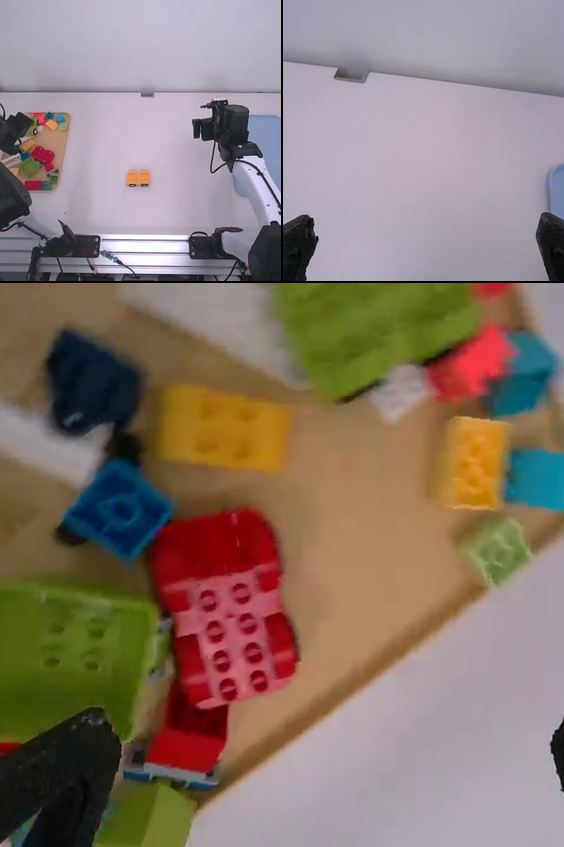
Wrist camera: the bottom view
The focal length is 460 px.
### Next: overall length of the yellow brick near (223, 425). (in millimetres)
Roughly 60 millimetres.

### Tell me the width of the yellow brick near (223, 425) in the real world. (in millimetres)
About 34 millimetres, judging by the image.

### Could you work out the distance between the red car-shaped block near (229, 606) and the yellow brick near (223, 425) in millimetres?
It comes to 84 millimetres.

